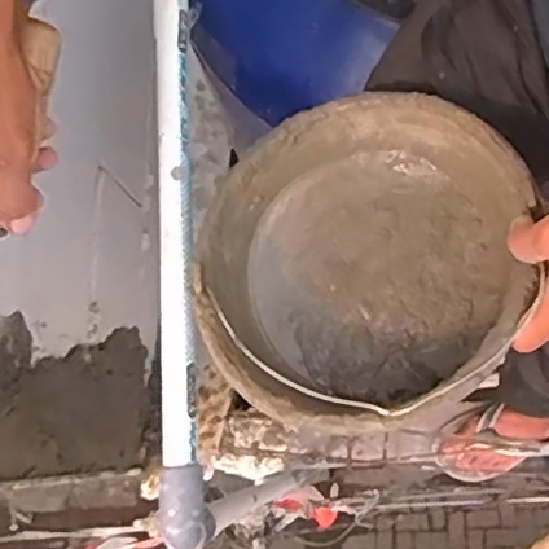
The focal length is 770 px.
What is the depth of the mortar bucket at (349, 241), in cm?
56.2
